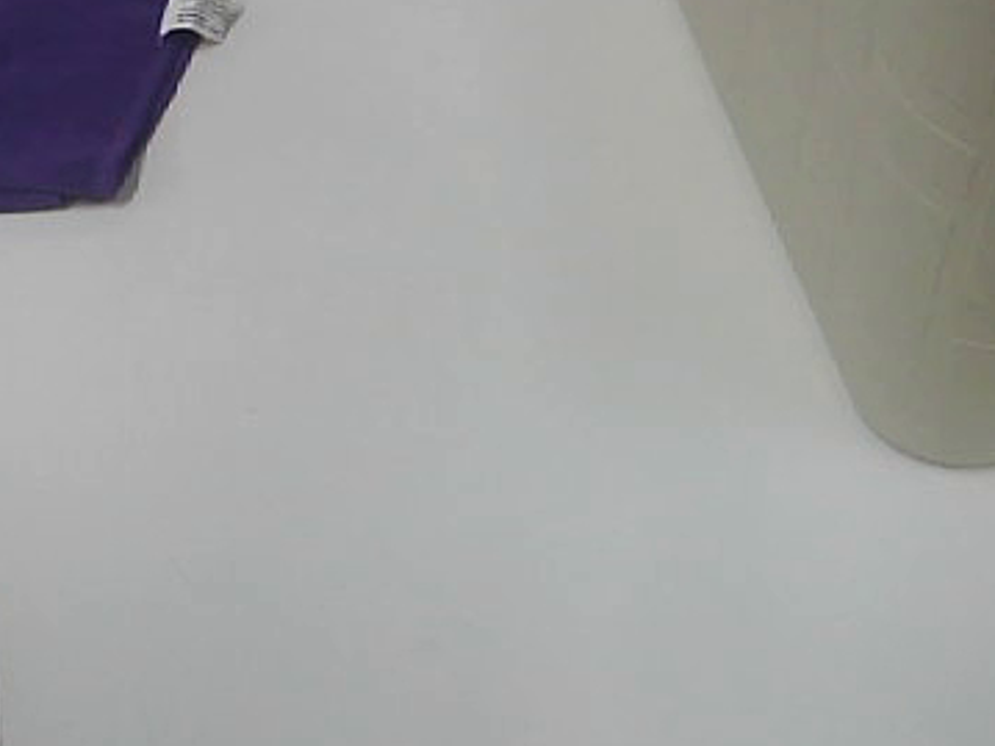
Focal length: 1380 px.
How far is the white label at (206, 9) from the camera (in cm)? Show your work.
Actual size ≈ 2.8 cm
Endpoints: (167, 3), (236, 14)
Apparent size = sqrt((236 - 167)^2 + (14 - 3)^2) = 70 px
Depth = focal length * actual size / apparent size = 1380 * 2.8 / 70 = 55.2 cm
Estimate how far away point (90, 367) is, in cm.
46.1
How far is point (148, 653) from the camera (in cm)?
39.5
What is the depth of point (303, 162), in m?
0.52
